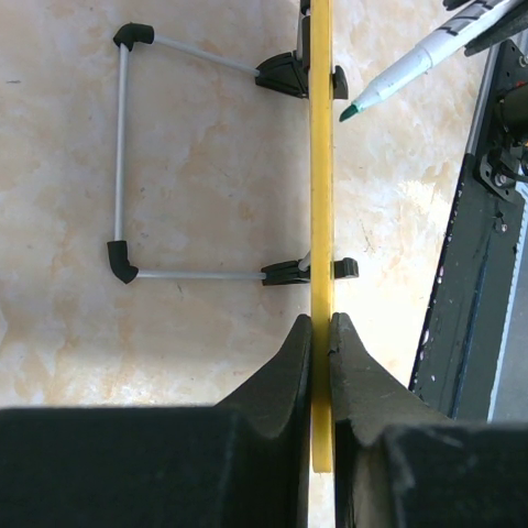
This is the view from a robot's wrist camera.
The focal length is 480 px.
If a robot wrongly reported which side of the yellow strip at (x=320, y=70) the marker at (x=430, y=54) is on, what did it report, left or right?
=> left
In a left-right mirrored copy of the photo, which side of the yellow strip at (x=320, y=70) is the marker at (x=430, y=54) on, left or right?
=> left
